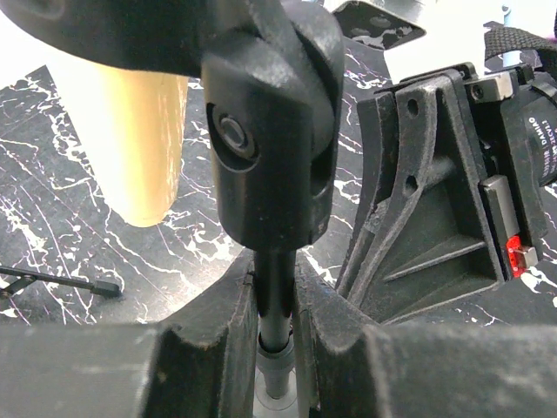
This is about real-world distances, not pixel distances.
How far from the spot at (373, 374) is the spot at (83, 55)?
70 millimetres
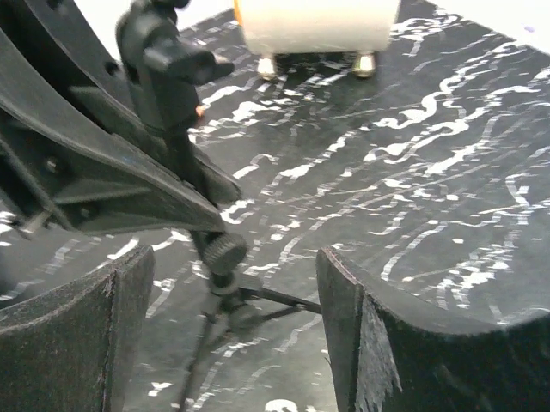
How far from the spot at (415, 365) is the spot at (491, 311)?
283 millimetres
